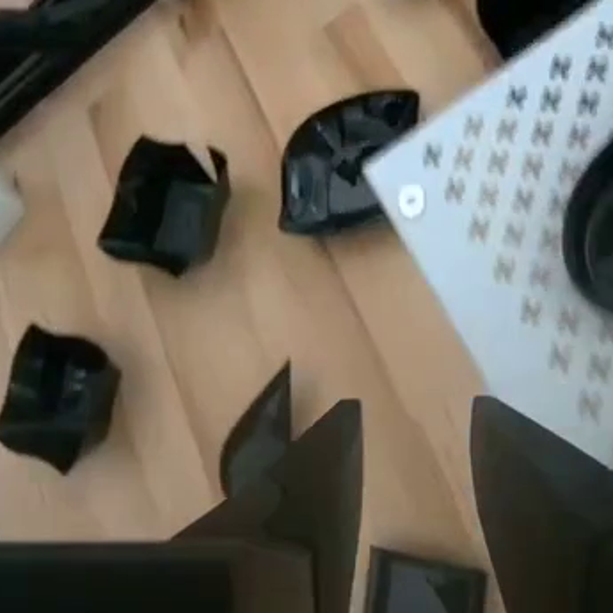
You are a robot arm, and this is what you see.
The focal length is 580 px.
- L/R of the small square black dish @ [169, 198] w.r.t. gripper: left
- forward distance from fingertips along the gripper's pointing direction to the small square black dish @ [169, 198] (inches): 11.9
